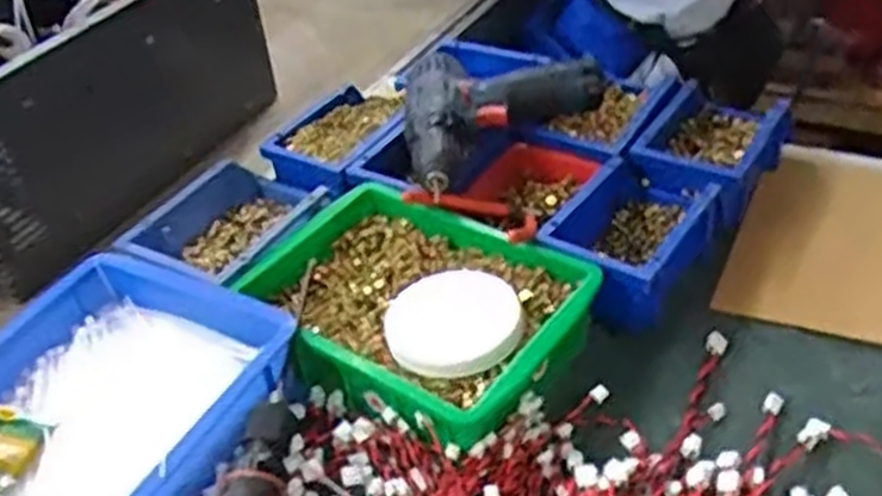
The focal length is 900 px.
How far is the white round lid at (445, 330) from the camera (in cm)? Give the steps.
Edges: (383, 323), (525, 323)
True size parallel to the image plane ≈ 10.4 cm
Size in pixels = 525 - 383 = 142 px
Depth = focal length × true size / size in pixels = 900 × 10.4 / 142 = 65.9 cm
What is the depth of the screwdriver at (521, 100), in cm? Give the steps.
Edges: (411, 174), (600, 67)
True size parallel to the image plane ≈ 20.7 cm
Size in pixels = √((600 - 411)² + (174 - 67)²) = 217 px
Depth = focal length × true size / size in pixels = 900 × 20.7 / 217 = 85.9 cm
